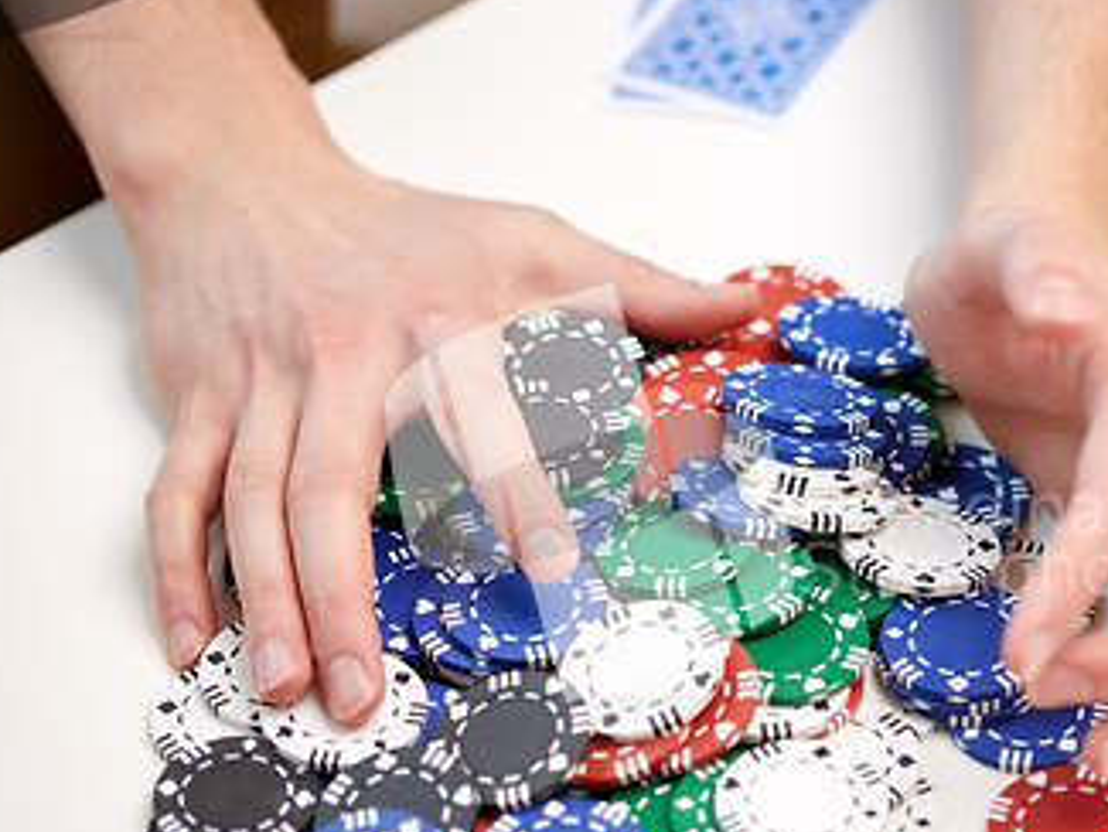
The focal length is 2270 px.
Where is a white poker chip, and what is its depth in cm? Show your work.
Location: (799, 803)
Edge pixels: (714, 803), (888, 806)
Size in pixels = sqrt((888 - 714)^2 + (806 - 803)^2) = 174 px
True size ≈ 4.0 cm
Depth = focal length * true size / size in pixels = 2270 * 4.0 / 174 = 52.2 cm
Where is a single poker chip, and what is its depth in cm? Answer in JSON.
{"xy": [1072, 830], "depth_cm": 53.1}
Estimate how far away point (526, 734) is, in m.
0.54
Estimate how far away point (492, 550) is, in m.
0.58
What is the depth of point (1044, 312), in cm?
52.7
